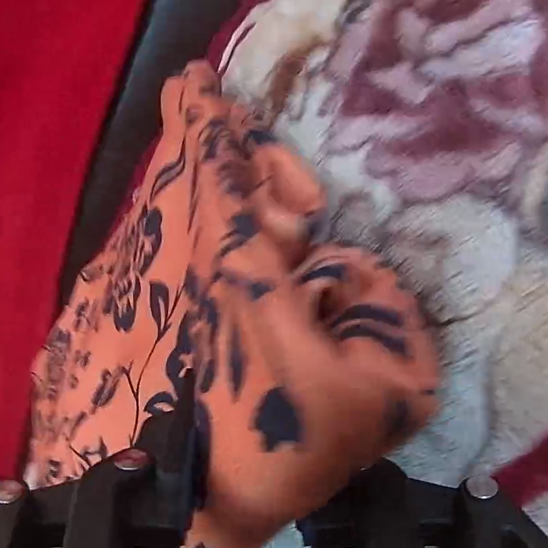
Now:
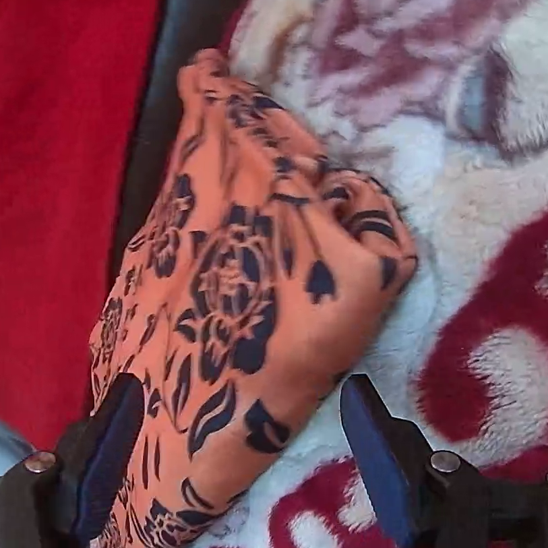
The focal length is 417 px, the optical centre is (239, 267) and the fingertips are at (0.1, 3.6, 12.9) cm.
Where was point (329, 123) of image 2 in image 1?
[358, 182]
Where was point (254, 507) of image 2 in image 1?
out of view
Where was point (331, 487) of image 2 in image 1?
out of view
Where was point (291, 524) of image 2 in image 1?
out of view
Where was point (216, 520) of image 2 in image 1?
out of view
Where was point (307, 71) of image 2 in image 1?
[325, 107]
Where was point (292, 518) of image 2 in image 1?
out of view
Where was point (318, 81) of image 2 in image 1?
[340, 122]
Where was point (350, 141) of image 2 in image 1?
[387, 212]
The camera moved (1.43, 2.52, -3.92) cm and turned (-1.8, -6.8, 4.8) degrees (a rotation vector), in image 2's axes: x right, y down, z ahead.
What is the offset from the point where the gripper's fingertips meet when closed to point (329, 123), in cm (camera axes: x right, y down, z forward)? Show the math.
In image 1: (358, 182)
Lens distortion: small
Without the rotation = (358, 182) rotated by (1.8, 6.8, -4.8) degrees = (406, 152)
Disparity in x = 406 - 329 = 77 px
Pixels from centre = 406 - 239 = 167 px
Depth = (focal length × move right - pixels from centre × move ahead) / disparity = (417 × 1.43 - 167 × (-3.92)) / 77 = (596.31 - (-654.64)) / 77 = 1250.95 / 77 = 16.2 cm
Right of the camera ≈ 3.7 cm
Down from the camera ≈ -5.9 cm
From the fingertips = (right, down, depth) - fingertips = (3.7, -5.9, 16.2) - (0.1, 3.6, 12.9) = (3.6, -9.5, 3.3) cm
Would closing now pinch that exact spot? no
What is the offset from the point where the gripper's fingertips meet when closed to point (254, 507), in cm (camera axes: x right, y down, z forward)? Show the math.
In image 1: out of view, so can't triangulate
Depth ≈ 17.2 cm
Right of the camera ≈ 0.7 cm
Down from the camera ≈ 11.2 cm
From the fingertips = (right, down, depth) - fingertips = (0.7, 11.2, 17.2) - (0.1, 3.6, 12.9) = (0.6, 7.6, 4.3) cm
Would closing now pinch that exact spot? no
